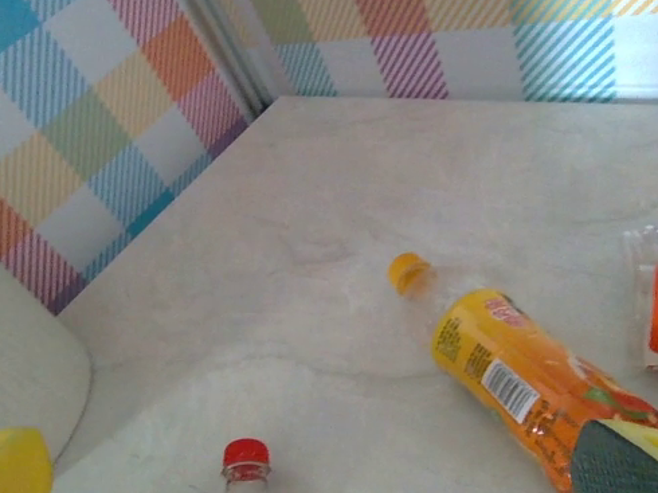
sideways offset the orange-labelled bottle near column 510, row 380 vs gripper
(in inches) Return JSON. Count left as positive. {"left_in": -4.3}
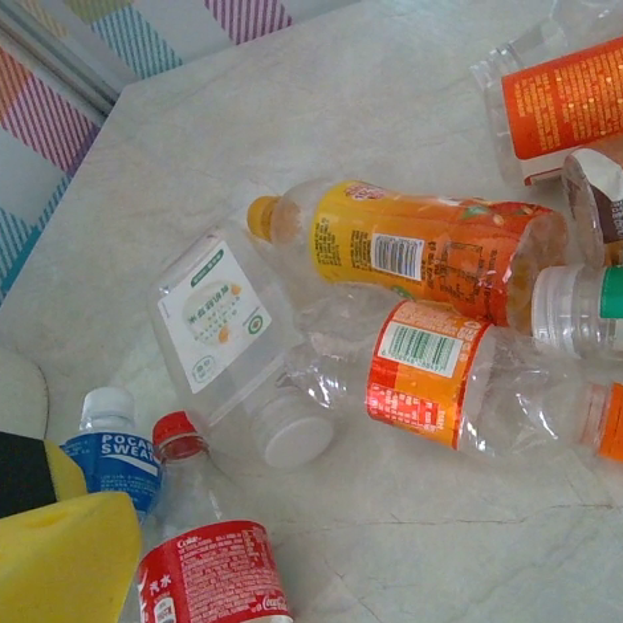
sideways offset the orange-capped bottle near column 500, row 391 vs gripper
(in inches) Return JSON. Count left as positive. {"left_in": -1.7}
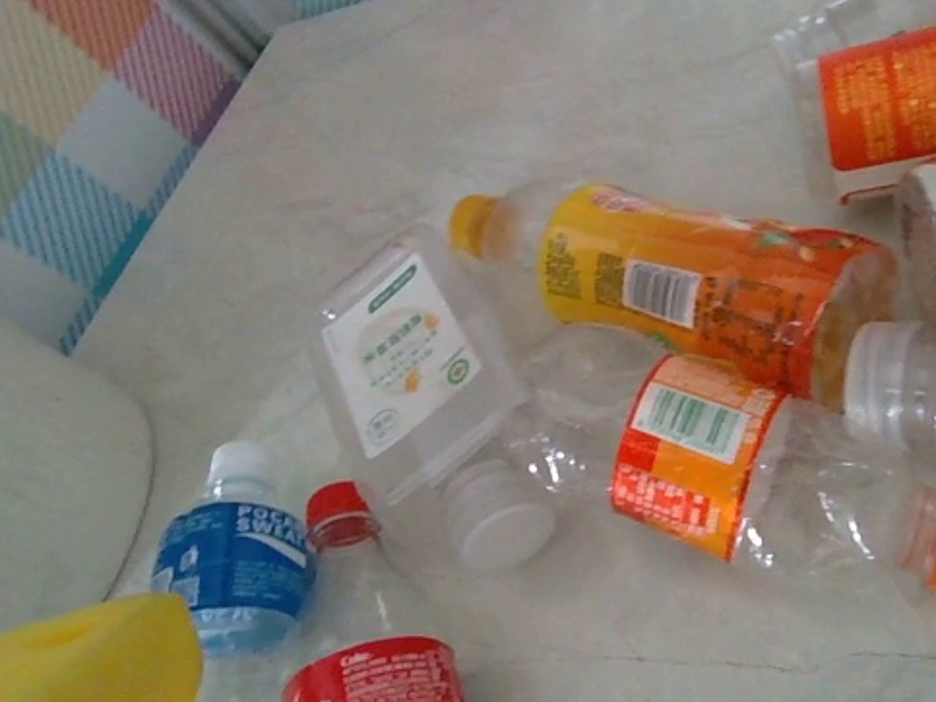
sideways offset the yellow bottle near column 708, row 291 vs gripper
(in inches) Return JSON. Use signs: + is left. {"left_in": -1.8}
